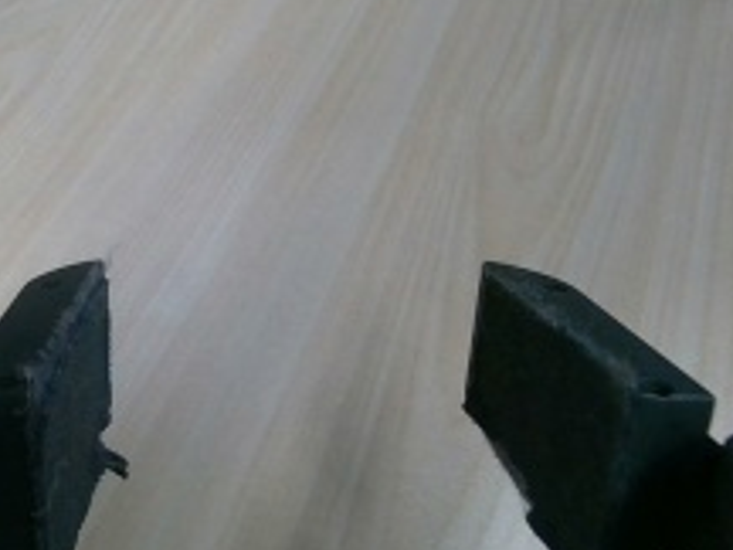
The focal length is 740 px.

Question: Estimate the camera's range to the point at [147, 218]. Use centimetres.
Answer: 19.8 centimetres

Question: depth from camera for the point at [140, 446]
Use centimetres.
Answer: 16.1 centimetres

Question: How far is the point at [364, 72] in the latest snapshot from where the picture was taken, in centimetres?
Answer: 24.4 centimetres

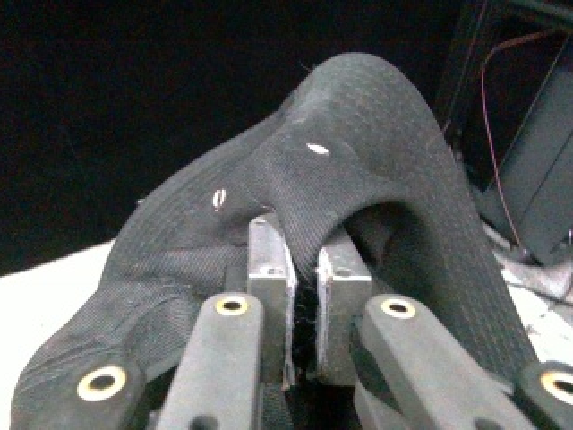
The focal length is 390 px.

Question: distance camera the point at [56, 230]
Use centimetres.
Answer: 105.9 centimetres

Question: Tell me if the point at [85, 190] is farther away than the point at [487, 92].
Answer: no

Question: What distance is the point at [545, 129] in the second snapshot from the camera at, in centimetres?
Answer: 116.6 centimetres

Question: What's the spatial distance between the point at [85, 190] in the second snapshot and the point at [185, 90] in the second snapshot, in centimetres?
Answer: 39.0 centimetres

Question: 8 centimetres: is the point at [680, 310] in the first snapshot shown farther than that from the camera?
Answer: yes

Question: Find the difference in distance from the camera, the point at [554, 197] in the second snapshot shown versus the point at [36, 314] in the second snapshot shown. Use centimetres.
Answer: 18.9 centimetres

